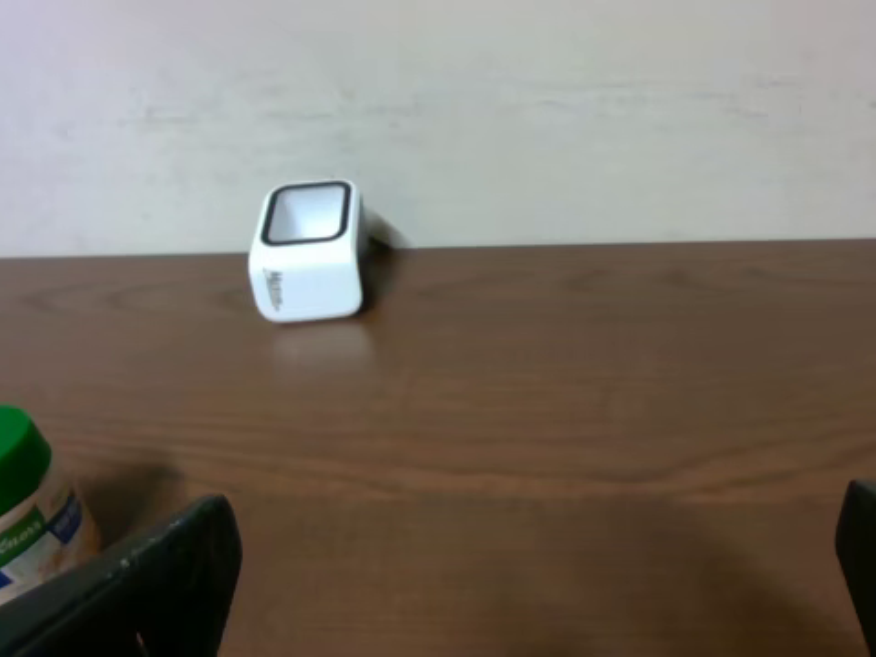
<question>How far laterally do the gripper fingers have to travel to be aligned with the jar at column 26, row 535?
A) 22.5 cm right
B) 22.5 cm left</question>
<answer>B)</answer>
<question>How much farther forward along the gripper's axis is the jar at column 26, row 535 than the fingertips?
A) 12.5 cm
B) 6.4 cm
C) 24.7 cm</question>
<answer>A)</answer>
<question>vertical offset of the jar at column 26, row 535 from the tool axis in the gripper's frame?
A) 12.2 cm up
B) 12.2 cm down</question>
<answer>B)</answer>
